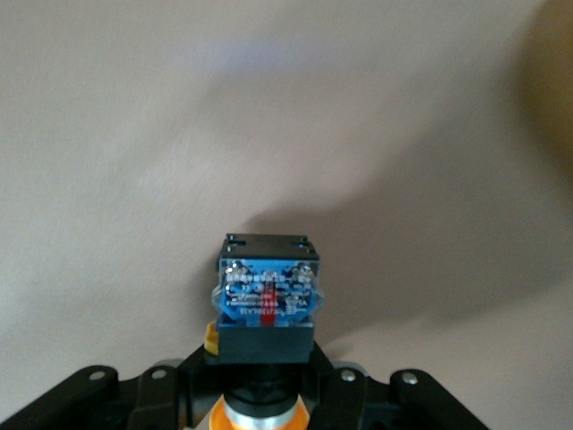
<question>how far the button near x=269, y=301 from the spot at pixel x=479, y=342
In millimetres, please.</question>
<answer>113 millimetres</answer>
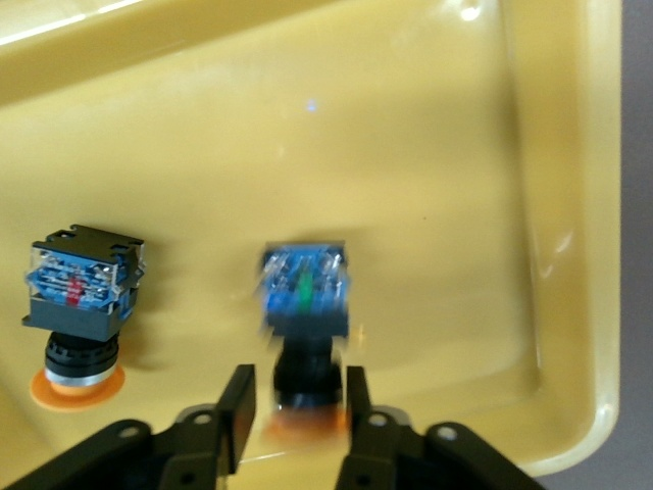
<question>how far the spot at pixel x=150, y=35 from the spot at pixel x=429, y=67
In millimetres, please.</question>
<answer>110 millimetres</answer>
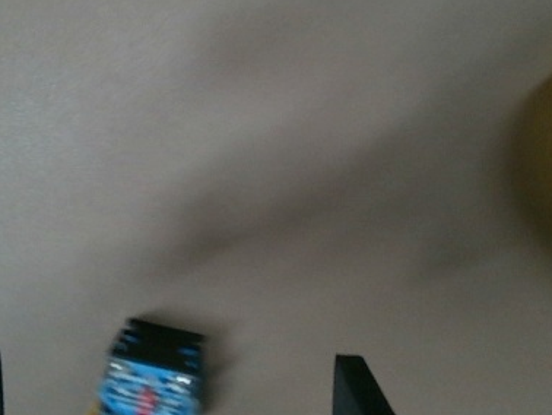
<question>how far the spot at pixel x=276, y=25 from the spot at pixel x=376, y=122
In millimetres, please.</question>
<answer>49 millimetres</answer>
